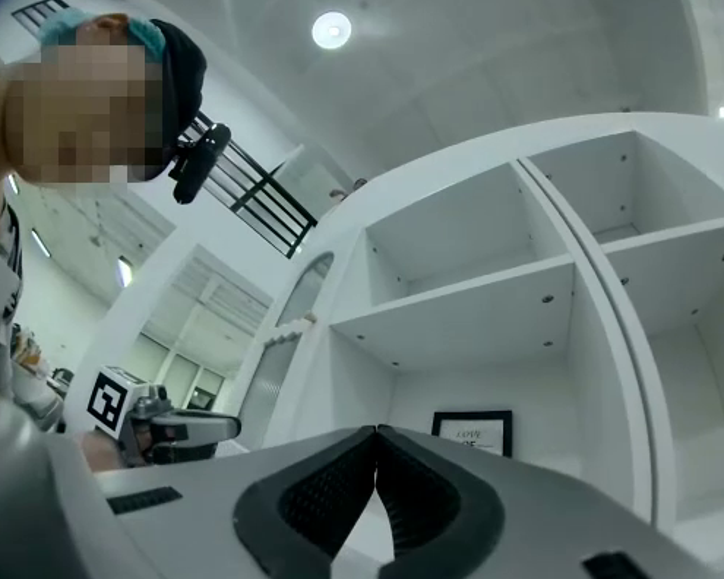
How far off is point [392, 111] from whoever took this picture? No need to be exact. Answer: 3.2 meters
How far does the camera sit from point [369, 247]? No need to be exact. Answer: 0.6 meters
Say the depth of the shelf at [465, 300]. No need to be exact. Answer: 0.3 meters
